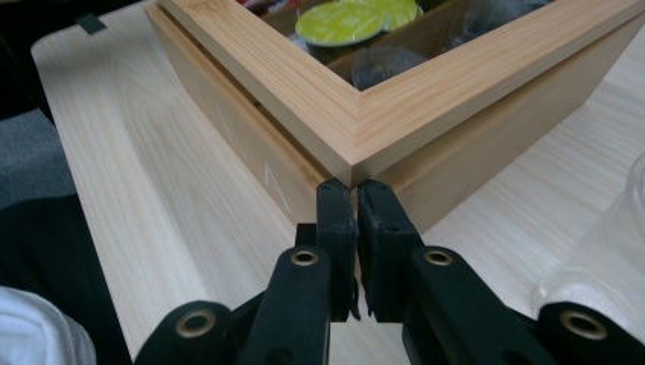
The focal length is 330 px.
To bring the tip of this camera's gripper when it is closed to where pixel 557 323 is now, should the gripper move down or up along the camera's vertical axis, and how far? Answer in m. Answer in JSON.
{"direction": "down", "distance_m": 0.017}

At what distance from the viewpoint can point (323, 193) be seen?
3.61 inches

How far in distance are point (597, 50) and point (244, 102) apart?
189 millimetres

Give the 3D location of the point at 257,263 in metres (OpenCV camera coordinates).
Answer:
(-0.037, 0.047, 0.192)

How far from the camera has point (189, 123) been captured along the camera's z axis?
0.266 metres

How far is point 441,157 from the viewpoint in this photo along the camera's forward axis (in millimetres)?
125

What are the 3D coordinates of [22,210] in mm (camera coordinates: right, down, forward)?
(-274, 26, 300)

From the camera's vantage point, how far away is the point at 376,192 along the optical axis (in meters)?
0.092

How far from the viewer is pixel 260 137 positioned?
0.147 metres

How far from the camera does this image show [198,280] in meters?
0.188

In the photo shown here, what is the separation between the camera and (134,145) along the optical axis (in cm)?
25.6

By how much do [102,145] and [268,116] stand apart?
18.6cm

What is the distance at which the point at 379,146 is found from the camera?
9.2 cm

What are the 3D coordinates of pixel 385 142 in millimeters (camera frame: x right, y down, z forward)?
(18, -11, 93)

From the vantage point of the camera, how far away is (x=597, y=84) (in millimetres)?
228

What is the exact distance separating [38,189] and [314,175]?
134.0cm

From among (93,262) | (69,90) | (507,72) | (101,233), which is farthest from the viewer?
(69,90)

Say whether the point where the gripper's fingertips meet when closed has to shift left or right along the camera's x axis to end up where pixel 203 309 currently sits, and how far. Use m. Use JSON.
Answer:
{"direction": "left", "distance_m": 0.030}

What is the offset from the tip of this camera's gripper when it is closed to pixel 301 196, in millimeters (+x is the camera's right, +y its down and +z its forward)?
(-17, 0, 29)

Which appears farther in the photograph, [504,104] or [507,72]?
[504,104]

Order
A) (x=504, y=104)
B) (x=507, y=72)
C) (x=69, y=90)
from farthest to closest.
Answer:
(x=69, y=90) → (x=504, y=104) → (x=507, y=72)

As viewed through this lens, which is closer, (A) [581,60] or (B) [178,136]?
(A) [581,60]

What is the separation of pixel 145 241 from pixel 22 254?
152mm

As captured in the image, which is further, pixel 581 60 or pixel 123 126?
pixel 123 126

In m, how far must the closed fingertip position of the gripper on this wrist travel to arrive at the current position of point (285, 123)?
0.037

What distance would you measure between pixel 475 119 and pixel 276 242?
0.126 m

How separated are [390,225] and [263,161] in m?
0.115
